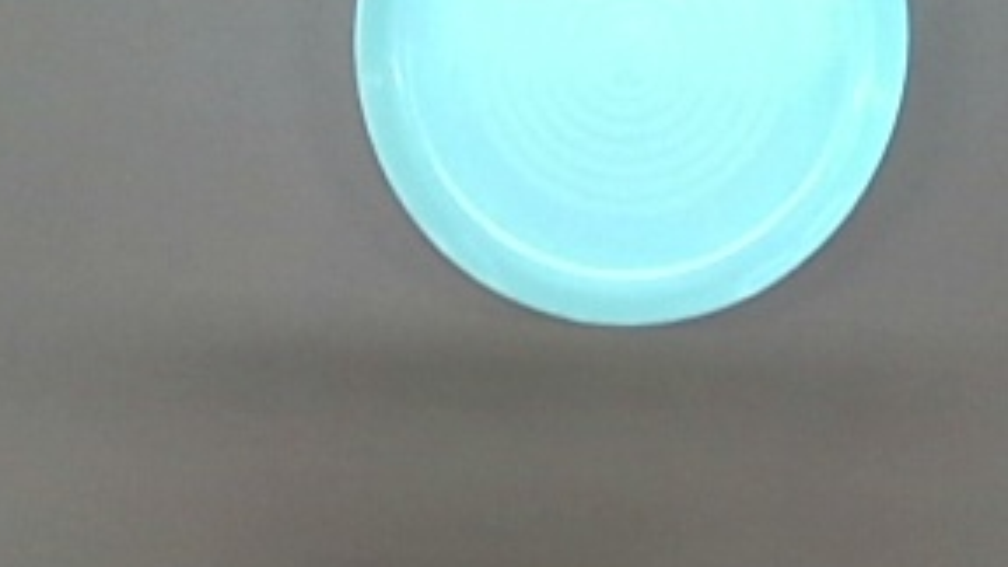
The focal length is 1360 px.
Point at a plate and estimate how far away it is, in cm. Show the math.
Pixel: (631, 8)
Opposite edges: (355, 36), (908, 36)
Size in the image = 908 - 355 = 553 px
Physical size ≈ 18.4 cm
Distance from the camera = focal length · physical size / size in the image = 1360 · 18.4 / 553 = 45.3 cm
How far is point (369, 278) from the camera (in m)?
0.490
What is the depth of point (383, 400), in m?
0.503
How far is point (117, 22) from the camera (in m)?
0.468
